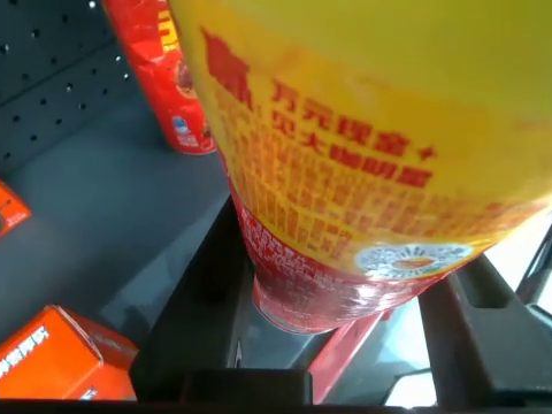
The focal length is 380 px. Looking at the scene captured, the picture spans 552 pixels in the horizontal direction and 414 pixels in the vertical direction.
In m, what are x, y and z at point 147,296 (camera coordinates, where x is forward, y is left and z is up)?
(0.270, 0.089, -0.063)

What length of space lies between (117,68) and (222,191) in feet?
0.493

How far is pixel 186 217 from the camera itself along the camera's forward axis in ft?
0.999

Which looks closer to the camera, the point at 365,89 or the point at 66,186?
the point at 365,89

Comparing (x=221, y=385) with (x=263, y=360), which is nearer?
(x=221, y=385)

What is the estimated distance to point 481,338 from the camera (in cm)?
6.8

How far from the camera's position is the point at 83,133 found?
13.91 inches

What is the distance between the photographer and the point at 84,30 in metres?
0.308

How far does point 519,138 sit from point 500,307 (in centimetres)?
5.4

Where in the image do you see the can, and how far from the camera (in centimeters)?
(393,127), 3.5 centimeters

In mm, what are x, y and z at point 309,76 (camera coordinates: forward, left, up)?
(35, -3, 12)

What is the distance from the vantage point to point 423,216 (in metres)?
0.044

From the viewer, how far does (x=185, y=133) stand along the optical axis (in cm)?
30.6

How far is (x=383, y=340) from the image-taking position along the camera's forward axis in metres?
0.251

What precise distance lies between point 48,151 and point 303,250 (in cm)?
35.0

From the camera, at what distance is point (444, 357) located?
0.081m

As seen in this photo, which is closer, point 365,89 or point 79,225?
point 365,89

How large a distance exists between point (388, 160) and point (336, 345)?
23.3cm
